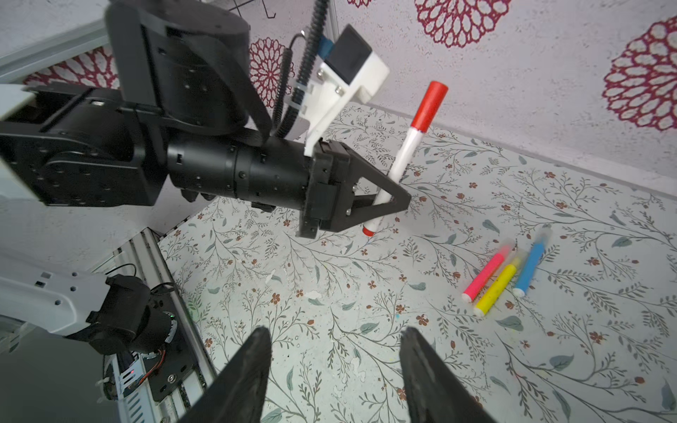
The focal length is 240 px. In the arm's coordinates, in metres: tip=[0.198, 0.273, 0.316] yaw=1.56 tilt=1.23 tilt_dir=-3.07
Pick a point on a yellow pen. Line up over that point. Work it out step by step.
Yellow pen: at (494, 291)
Spot straight below the gripper: (387, 411)
Error right in the image ≈ 0.183 m
Error up in the image ≈ 0.126 m
Image right, in the arm's axes = (cos(yaw), sin(yaw)) = (cos(1.56), sin(1.56)) = (0.011, 1.000)
Image up, in the arm's axes = (-sin(yaw), cos(yaw)) = (-1.000, 0.011)
Move = error right * image right + error up * image up = 0.183 * (0.011, 1.000) + 0.126 * (-1.000, 0.011) = (-0.124, 0.184) m
New position = tip + move = (0.198, 0.273) + (-0.124, 0.184) = (0.074, 0.457) m
Length of the move = sqrt((-0.124)^2 + 0.184^2) = 0.222 m
Lined up before moving (within 0.02 m)? 0.222 >= 0.02, so no
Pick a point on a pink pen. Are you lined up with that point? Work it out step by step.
Pink pen: at (499, 257)
Spot straight below the gripper: (387, 411)
Error right in the image ≈ 0.212 m
Error up in the image ≈ 0.178 m
Image right, in the arm's axes = (cos(yaw), sin(yaw)) = (cos(1.56), sin(1.56)) = (0.011, 1.000)
Image up, in the arm's axes = (-sin(yaw), cos(yaw)) = (-1.000, 0.011)
Move = error right * image right + error up * image up = 0.212 * (0.011, 1.000) + 0.178 * (-1.000, 0.011) = (-0.176, 0.214) m
New position = tip + move = (0.198, 0.273) + (-0.176, 0.214) = (0.022, 0.487) m
Length of the move = sqrt((-0.176)^2 + 0.214^2) = 0.277 m
Lined up (within 0.02 m)? 0.277 >= 0.02, so no
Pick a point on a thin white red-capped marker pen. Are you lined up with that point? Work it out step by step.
Thin white red-capped marker pen: at (435, 93)
Spot straight below the gripper: (387, 411)
Error right in the image ≈ 0.088 m
Error up in the image ≈ 0.170 m
Image right, in the arm's axes = (cos(yaw), sin(yaw)) = (cos(1.56), sin(1.56)) = (0.011, 1.000)
Image up, in the arm's axes = (-sin(yaw), cos(yaw)) = (-1.000, 0.011)
Move = error right * image right + error up * image up = 0.088 * (0.011, 1.000) + 0.170 * (-1.000, 0.011) = (-0.169, 0.090) m
New position = tip + move = (0.198, 0.273) + (-0.169, 0.090) = (0.029, 0.363) m
Length of the move = sqrt((-0.169)^2 + 0.090^2) = 0.191 m
Lined up (within 0.02 m)? 0.191 >= 0.02, so no
